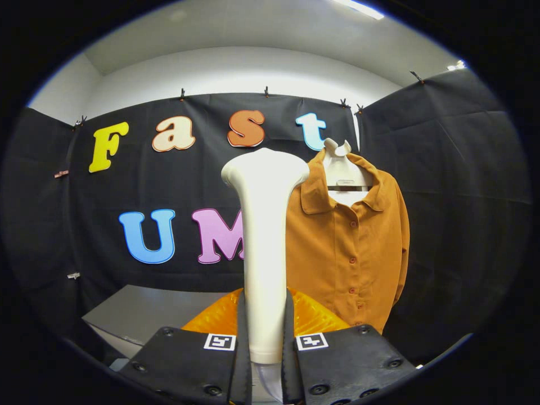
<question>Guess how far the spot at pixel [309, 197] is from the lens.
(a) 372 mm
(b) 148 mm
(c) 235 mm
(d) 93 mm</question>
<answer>(a) 372 mm</answer>
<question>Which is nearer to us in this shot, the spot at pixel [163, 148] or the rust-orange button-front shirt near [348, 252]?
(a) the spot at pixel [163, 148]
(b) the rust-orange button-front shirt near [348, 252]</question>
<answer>(b) the rust-orange button-front shirt near [348, 252]</answer>
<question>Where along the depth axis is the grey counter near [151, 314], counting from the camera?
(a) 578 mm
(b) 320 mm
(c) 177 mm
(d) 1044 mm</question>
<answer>(b) 320 mm</answer>
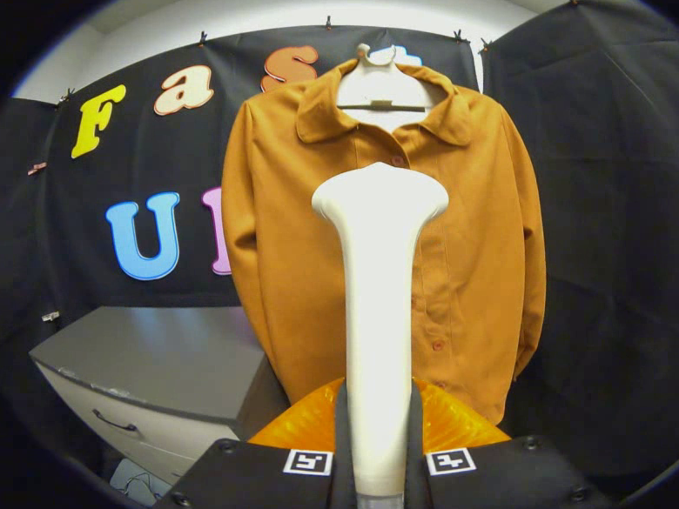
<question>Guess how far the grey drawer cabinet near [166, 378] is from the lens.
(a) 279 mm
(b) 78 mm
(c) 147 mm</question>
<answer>(a) 279 mm</answer>
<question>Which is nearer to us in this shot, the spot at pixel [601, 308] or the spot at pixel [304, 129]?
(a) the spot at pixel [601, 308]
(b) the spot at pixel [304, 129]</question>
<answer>(b) the spot at pixel [304, 129]</answer>
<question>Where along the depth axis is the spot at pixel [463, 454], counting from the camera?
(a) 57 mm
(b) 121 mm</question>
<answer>(a) 57 mm</answer>
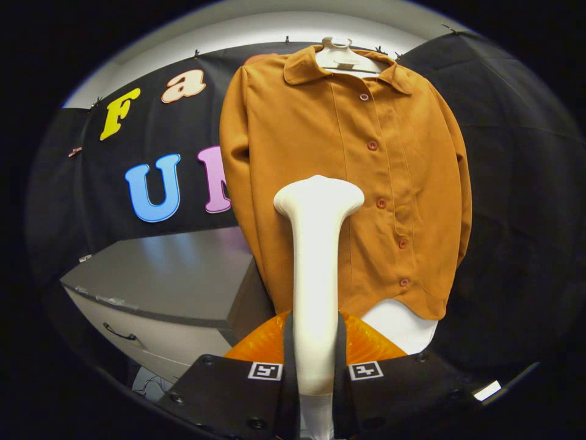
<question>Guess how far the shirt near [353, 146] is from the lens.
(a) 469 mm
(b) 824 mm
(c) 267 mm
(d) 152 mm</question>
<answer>(c) 267 mm</answer>
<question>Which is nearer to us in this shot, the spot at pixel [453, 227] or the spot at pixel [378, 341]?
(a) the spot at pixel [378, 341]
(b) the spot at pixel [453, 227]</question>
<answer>(a) the spot at pixel [378, 341]</answer>
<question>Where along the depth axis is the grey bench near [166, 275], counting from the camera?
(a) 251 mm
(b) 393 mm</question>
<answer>(a) 251 mm</answer>
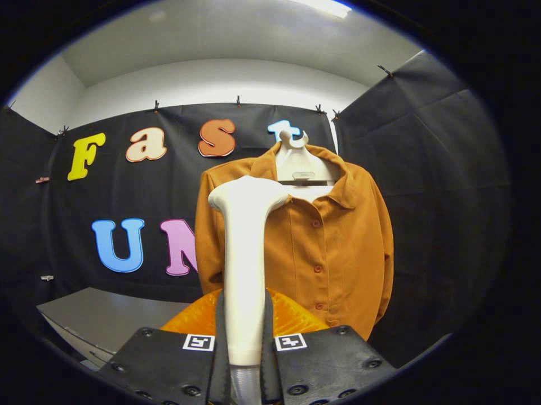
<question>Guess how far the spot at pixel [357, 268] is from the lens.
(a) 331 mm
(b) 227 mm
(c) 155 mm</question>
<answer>(a) 331 mm</answer>
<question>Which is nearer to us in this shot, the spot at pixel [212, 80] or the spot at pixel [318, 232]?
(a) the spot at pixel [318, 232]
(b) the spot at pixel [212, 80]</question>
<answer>(a) the spot at pixel [318, 232]</answer>
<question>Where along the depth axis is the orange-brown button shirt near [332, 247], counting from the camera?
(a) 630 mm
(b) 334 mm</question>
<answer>(b) 334 mm</answer>
